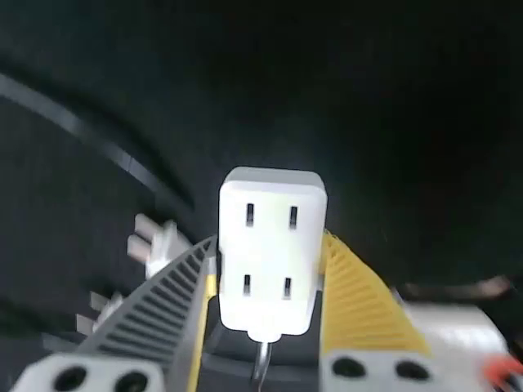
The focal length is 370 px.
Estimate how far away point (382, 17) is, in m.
0.147
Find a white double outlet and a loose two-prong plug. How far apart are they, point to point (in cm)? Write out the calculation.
White double outlet: pixel (270, 203), depth ≈ 11.3 cm
Loose two-prong plug: pixel (154, 239), depth ≈ 18.0 cm
Offset in the image plane ≈ 5.7 cm
Depth offset = 18.0 - 11.3 = 6.7 cm
Distance = √(offset in the image plane² + depth offset²) = √(5.7² + 6.7²) = 8.8 cm
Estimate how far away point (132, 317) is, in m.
0.089
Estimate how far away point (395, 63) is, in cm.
15.6
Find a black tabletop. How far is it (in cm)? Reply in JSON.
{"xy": [393, 99], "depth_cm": 16.2}
